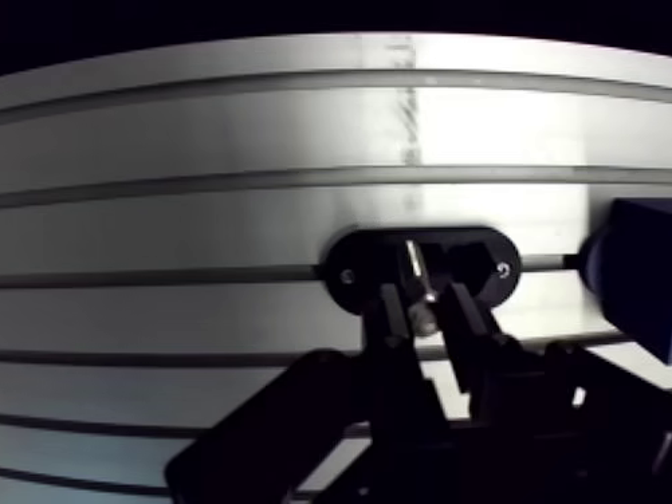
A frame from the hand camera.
Camera distance of point (188,157), in mm? Answer in a sentence. Along the camera's viewing axis, point (188,157) is 255 mm out.
From where this photo was taken, how far away is the black oval holder located at (492,262), in mm? Answer in a sentence. From the lens, the black oval holder located at (492,262) is about 258 mm away.
How far away does point (350,71) sit from the point where this was shot, in mm? Answer in a sentence. The camera depth at point (350,71) is 253 mm.
How far does the black oval holder located at (492,262) sit from point (15,302), in mm? Answer in a sentence. The vector from point (15,302) to the black oval holder located at (492,262) has a length of 280 mm.
